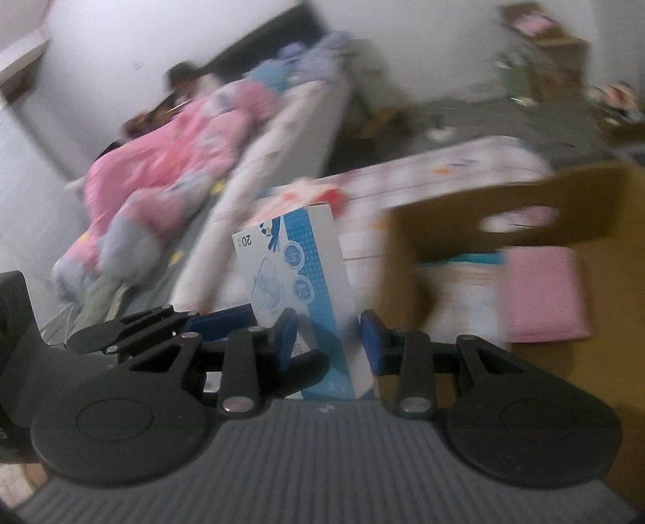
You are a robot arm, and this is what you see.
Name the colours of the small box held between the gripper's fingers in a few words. White and blue.
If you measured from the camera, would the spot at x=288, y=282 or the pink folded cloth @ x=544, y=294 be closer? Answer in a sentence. Of the spot at x=288, y=282 and the pink folded cloth @ x=544, y=294, the lower depth value goes to the spot at x=288, y=282.
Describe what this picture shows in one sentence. A black gripper holds a small white and blue box beside an open cardboard box, with a bed covered in rumpled bedding blurred in the background.
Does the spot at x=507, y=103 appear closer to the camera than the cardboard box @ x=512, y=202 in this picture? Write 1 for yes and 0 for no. 0
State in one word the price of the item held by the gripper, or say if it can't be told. Unknown
